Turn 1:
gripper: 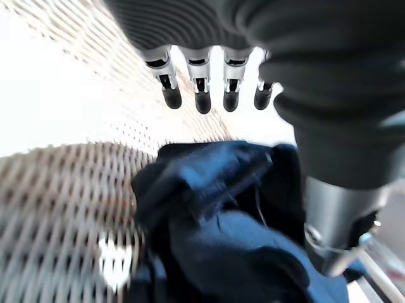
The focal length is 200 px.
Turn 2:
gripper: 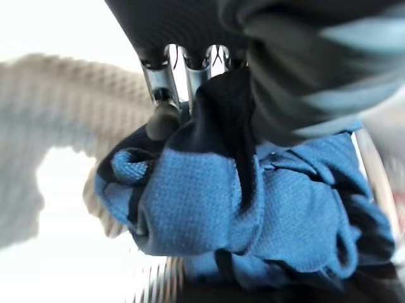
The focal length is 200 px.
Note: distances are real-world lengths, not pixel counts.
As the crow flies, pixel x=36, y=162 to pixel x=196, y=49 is 15.3 cm.
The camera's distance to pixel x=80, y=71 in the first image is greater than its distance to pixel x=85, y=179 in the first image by 5.2 cm.
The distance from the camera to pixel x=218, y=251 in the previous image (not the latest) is 11.5 cm.
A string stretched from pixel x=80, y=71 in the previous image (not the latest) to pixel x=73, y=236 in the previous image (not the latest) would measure 14.6 cm.
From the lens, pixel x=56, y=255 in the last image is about 15.0 cm away.
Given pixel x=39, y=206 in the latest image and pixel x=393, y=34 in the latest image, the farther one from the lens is pixel x=39, y=206 in the latest image.
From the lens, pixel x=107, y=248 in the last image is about 16.6 cm away.
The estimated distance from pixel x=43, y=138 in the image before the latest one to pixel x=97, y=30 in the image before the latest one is 12.7 cm.
